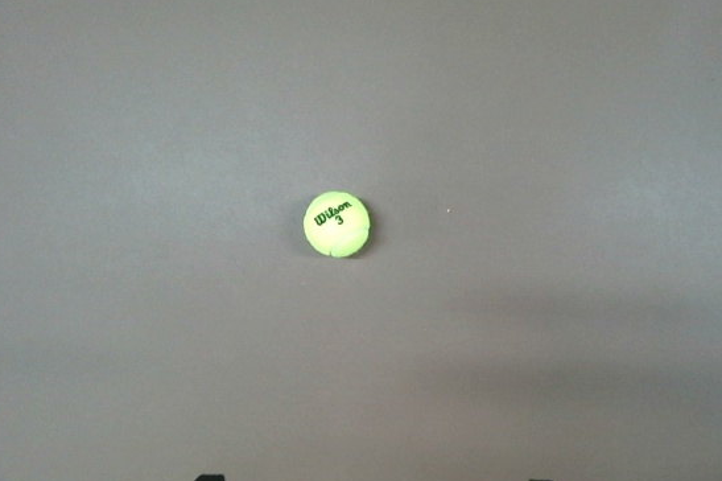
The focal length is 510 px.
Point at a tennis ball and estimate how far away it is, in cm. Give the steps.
Position in the image: (335, 222)
Opposite edges: (304, 224), (370, 224)
Size in pixels = 370 - 304 = 66 px
Real size: about 6.8 cm
Distance from the camera = focal length * real size / size in pixels = 510 * 6.8 / 66 = 52.5 cm
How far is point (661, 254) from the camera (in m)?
0.586
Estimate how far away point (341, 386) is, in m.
0.605
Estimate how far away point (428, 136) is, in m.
0.563
